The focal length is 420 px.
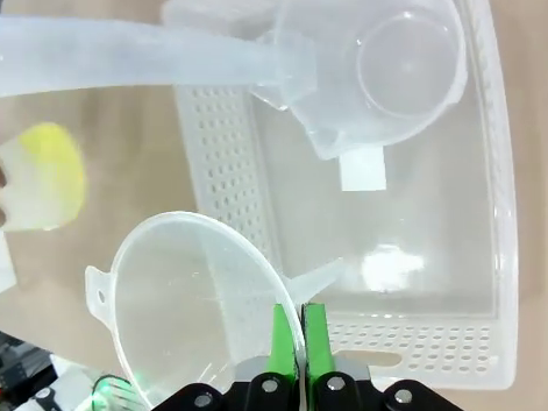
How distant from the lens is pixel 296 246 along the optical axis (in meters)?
0.364

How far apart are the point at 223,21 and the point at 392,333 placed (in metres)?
0.287

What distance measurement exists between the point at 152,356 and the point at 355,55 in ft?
0.827

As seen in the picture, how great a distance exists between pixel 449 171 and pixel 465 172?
0.012m

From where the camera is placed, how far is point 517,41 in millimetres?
245

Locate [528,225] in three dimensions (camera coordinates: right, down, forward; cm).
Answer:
(18.6, 1.3, 26.8)

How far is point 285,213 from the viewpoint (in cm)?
36.2

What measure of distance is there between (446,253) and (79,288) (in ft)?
1.580

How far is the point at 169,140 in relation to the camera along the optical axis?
1.330 feet

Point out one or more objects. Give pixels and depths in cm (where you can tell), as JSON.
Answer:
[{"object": "beaker", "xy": [389, 49]}, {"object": "clear funnel", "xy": [190, 312]}, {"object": "measuring cylinder", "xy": [107, 56], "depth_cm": 17.5}]

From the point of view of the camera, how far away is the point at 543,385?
0.917 feet

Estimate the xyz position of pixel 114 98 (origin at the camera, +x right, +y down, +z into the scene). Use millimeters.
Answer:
(-175, -118, 430)

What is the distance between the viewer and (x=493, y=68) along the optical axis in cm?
19.6

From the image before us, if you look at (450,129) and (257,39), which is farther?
(257,39)

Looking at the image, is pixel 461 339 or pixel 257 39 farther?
pixel 257 39

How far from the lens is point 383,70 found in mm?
298

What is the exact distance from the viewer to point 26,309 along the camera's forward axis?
2.163 feet

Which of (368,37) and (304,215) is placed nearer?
(368,37)
